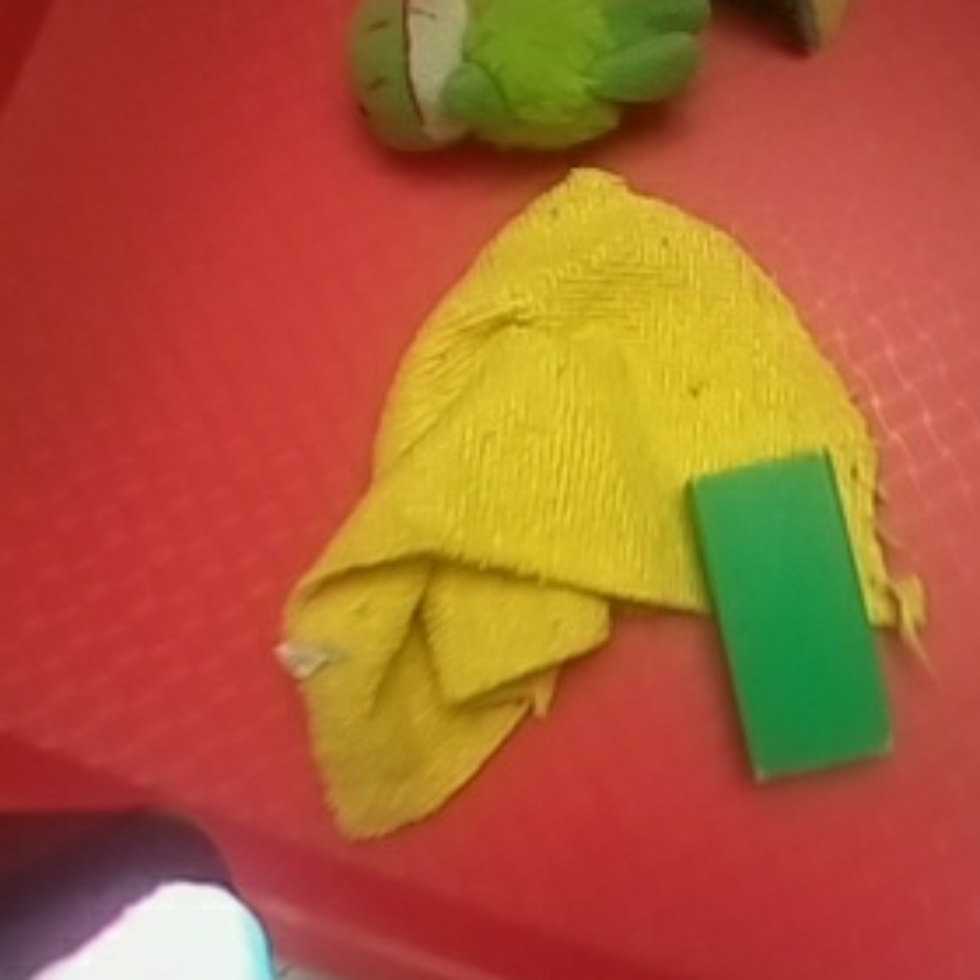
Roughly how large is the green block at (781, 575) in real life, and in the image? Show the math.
Real size ≈ 6.0 cm
Edges: (755, 467), (827, 766)
Size in pixels = √((827 − 755)² + (766 − 467)²) = 308 px
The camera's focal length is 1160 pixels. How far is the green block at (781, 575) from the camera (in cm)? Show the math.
Depth = focal length × real size ÷ size in pixels = 1160 × 6.0 ÷ 308 = 22.6 cm
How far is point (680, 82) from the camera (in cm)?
24.1
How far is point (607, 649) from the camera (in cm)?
24.1
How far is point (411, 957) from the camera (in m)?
0.224
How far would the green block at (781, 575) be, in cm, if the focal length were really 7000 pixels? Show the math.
Depth = focal length × real size ÷ size in pixels = 7000 × 6.0 ÷ 308 = 136.4 cm
